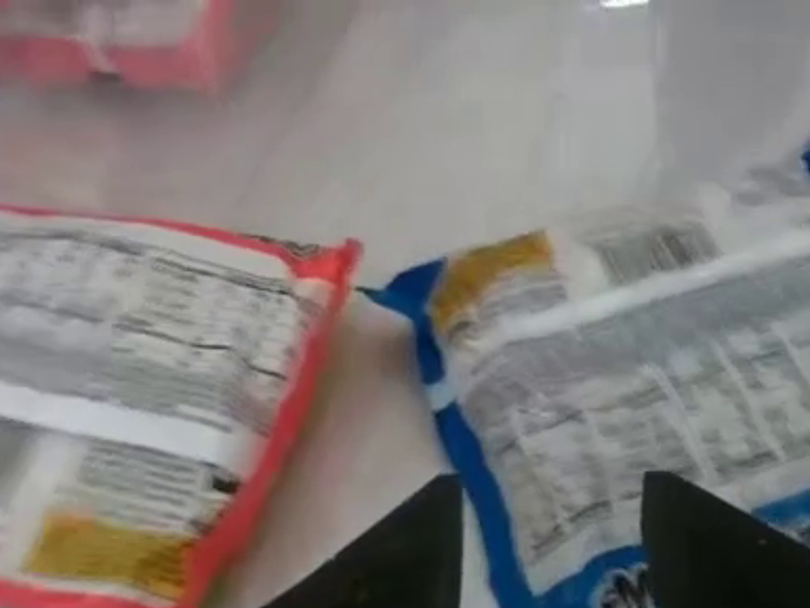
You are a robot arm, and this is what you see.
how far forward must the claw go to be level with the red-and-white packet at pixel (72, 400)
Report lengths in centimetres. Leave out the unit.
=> 5.2
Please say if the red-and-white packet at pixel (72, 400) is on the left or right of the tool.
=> left
